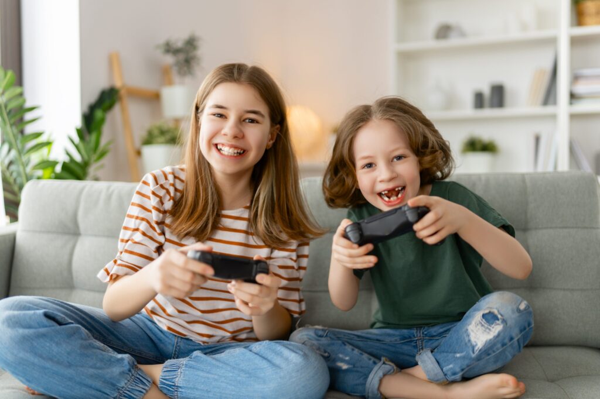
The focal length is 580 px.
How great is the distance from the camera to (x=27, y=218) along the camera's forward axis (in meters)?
1.63

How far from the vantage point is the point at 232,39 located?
12.1 ft

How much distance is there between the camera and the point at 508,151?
363cm

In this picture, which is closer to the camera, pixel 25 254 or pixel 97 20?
pixel 25 254

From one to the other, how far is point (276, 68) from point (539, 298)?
309 centimetres

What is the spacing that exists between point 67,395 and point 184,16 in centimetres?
268

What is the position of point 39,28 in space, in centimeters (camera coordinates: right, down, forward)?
(-120, -79, 266)

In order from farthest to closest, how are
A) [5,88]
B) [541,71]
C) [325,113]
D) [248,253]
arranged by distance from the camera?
[325,113]
[541,71]
[5,88]
[248,253]

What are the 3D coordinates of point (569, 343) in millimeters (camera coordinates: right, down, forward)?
(637, 342, 1364)

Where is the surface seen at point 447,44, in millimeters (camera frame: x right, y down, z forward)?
(919, -963, 3584)

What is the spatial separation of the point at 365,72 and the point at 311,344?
308 centimetres

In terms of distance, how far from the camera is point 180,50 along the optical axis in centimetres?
300

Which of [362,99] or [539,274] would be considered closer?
[539,274]

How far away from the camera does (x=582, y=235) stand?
54.3 inches

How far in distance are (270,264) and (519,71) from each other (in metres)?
2.86

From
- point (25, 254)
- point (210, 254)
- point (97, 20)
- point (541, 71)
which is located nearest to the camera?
point (210, 254)

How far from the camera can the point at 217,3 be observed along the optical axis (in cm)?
359

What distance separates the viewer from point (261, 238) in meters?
1.32

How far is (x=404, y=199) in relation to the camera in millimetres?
1242

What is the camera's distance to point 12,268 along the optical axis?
1.60 metres

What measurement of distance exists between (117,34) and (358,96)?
69.8 inches

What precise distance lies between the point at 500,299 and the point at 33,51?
7.88 feet

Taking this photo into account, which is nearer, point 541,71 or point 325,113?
point 541,71
